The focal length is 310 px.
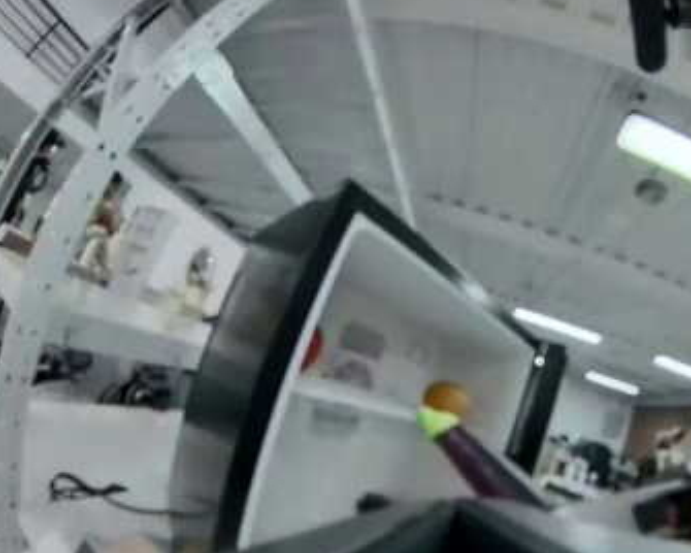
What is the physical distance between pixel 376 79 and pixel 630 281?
2962 mm

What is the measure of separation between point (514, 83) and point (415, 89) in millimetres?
664

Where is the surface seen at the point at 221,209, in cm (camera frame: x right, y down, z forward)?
(-45.1, -24.7, 118.9)

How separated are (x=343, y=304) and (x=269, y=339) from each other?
0.258m

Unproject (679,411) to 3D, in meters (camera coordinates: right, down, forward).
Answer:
(6.130, 2.320, 3.206)

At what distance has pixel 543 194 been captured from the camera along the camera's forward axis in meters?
2.166

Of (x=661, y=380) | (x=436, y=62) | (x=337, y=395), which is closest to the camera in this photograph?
(x=337, y=395)

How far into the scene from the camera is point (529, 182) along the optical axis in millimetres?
2146

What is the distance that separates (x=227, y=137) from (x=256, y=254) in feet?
1.224

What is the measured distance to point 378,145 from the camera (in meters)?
1.109

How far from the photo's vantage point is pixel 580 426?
421.0cm

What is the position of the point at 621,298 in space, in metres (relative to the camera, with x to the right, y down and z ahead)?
(2.978, 0.100, 2.536)

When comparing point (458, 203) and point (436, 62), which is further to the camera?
point (458, 203)

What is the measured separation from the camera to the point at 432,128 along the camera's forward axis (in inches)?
88.07

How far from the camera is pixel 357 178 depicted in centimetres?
139.1

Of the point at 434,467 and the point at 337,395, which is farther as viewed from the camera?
the point at 434,467

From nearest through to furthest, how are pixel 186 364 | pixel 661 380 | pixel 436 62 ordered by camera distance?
pixel 186 364, pixel 436 62, pixel 661 380

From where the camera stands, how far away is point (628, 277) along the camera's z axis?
2.183m

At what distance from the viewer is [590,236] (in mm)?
2202

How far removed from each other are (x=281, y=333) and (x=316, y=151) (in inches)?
48.63

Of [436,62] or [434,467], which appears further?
[436,62]

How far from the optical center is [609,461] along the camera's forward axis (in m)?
3.798

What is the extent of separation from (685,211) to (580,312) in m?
2.346
